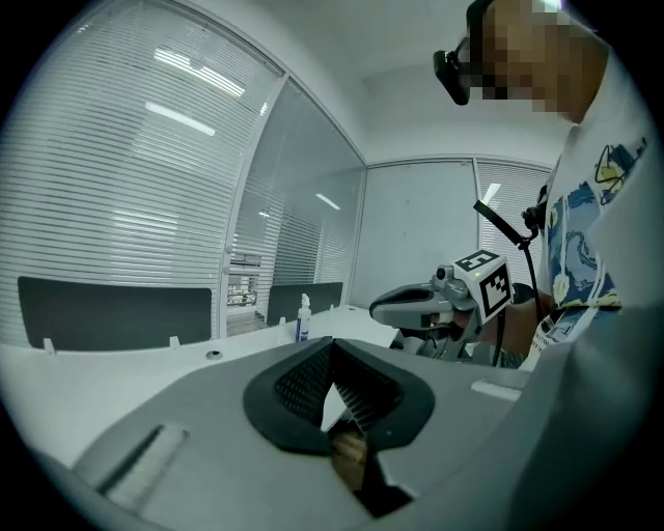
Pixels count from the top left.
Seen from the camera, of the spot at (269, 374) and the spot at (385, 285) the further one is the spot at (385, 285).
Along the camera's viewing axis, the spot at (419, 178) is 139.7 cm out.
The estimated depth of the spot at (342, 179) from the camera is 138.3 cm.
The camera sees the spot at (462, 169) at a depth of 117.2 cm.
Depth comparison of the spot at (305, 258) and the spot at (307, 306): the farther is the spot at (305, 258).
